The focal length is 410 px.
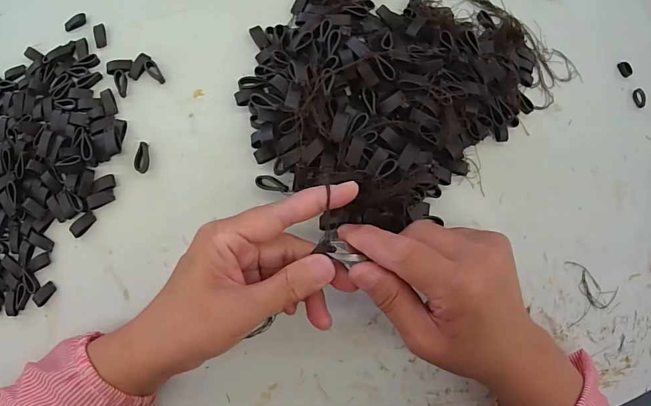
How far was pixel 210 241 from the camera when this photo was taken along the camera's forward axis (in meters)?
0.214

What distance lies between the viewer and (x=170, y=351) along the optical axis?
0.195 metres

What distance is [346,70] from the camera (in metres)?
0.291

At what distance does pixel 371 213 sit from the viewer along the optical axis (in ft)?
0.908

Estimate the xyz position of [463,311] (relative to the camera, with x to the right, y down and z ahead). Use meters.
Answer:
(0.072, 0.056, 0.198)

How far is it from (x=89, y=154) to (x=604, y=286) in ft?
1.539

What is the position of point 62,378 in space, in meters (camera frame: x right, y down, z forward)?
(-0.149, 0.107, 0.186)

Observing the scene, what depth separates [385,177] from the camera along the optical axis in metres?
0.274

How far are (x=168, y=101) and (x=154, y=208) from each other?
0.288 ft

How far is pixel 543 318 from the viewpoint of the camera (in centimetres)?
30.6

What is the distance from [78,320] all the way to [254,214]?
17.8 centimetres

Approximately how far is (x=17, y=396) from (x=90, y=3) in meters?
0.343

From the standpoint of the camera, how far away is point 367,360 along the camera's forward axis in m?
0.286

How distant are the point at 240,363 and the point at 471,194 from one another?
0.716 ft

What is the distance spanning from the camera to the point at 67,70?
0.935 ft

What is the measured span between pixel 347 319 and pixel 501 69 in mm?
233

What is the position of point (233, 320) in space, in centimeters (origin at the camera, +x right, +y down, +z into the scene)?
(-4.6, 6.2, 20.1)

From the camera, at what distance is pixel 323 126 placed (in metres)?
0.282
